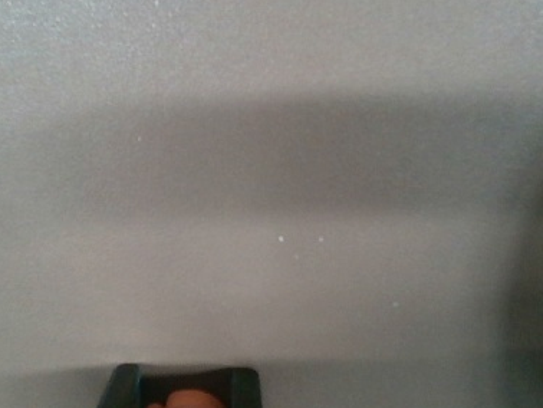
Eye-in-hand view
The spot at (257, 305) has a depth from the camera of 15 cm.
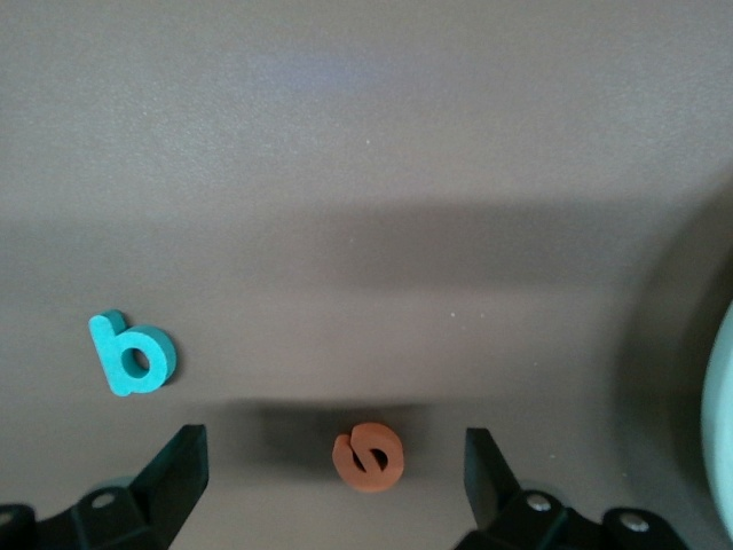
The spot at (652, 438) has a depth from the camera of 17 cm.
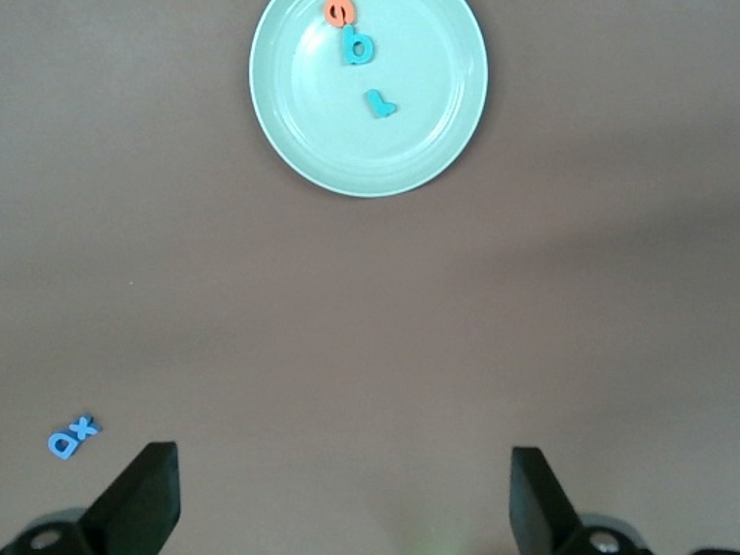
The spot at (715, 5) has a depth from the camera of 45 cm.
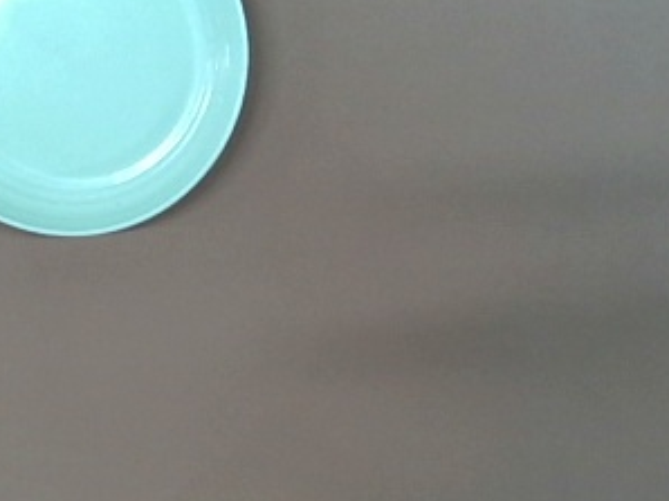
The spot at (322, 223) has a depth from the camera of 53 cm.
